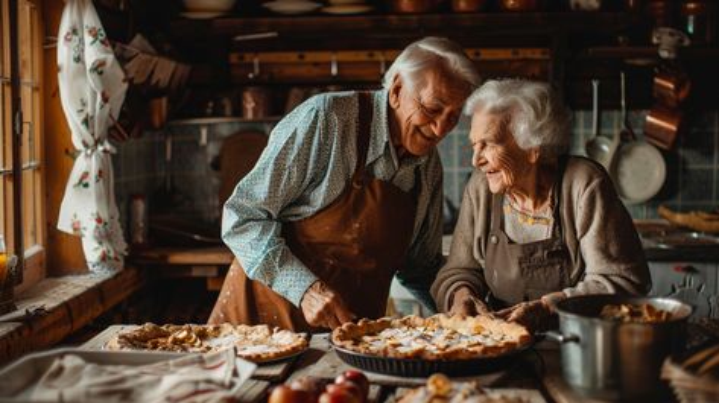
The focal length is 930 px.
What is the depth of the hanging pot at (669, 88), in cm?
505.1
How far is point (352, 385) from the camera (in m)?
1.909
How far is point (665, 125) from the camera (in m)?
5.125
